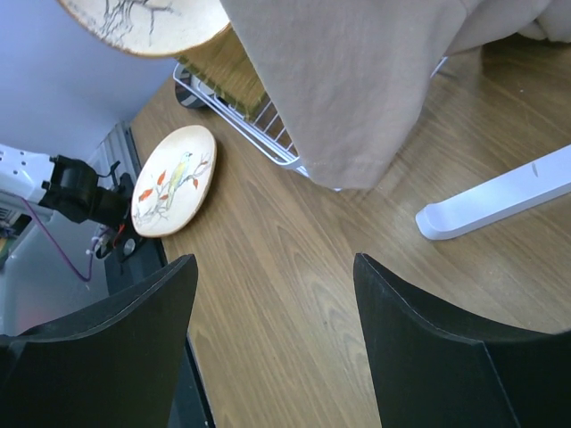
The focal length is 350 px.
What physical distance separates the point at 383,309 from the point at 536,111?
309 mm

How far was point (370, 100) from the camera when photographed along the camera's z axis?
212mm

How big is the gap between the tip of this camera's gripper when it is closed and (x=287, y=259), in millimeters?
263

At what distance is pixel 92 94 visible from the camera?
30.02 inches

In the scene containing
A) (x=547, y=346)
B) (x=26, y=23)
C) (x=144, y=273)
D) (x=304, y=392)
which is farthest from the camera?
(x=26, y=23)

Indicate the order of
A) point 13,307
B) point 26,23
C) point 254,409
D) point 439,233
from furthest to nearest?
point 13,307
point 26,23
point 254,409
point 439,233

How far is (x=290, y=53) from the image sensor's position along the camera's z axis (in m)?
0.169

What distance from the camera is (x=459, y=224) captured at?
295 mm

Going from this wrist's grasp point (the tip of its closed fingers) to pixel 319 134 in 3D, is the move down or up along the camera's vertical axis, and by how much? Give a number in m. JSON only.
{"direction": "up", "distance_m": 0.068}

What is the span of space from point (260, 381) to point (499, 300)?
0.811 feet

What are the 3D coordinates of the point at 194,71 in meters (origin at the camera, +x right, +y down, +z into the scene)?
(-0.116, -0.179, 0.432)

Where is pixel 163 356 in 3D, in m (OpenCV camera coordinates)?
(-0.038, 0.043, 0.107)

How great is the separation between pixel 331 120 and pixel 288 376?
0.884 ft

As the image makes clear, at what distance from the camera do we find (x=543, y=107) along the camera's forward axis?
0.307 metres

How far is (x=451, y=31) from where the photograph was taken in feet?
0.649

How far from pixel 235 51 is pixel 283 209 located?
0.212 m

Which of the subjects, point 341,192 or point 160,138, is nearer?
point 341,192

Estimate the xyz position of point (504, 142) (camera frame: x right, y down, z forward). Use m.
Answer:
(0.197, -0.067, 0.316)

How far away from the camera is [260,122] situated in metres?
0.515

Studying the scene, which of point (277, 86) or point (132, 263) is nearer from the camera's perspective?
point (277, 86)

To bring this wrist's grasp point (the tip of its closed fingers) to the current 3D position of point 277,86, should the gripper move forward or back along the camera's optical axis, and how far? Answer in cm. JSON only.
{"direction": "forward", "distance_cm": 3.0}

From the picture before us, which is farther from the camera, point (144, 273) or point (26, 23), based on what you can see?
point (26, 23)

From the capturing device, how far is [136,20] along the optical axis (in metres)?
0.296

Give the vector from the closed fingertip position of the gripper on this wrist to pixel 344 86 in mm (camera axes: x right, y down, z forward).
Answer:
(38, -92, 48)

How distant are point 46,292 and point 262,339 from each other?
1.966ft

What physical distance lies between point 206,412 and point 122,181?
0.479m

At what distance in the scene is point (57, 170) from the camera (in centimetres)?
54.0
